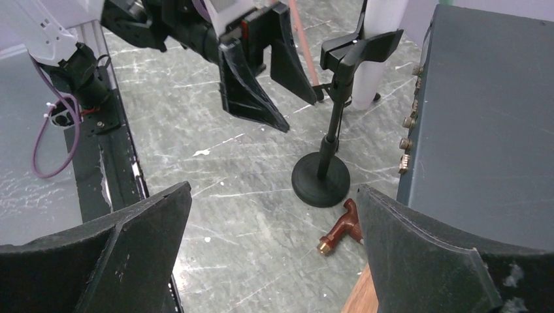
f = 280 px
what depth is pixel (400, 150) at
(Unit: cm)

56.7 cm, roughly.

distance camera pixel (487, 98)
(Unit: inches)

Roughly 9.3 in from the viewpoint.

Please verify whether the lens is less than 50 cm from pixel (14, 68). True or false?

False

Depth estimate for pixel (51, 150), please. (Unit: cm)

About 58.8 cm from the camera.

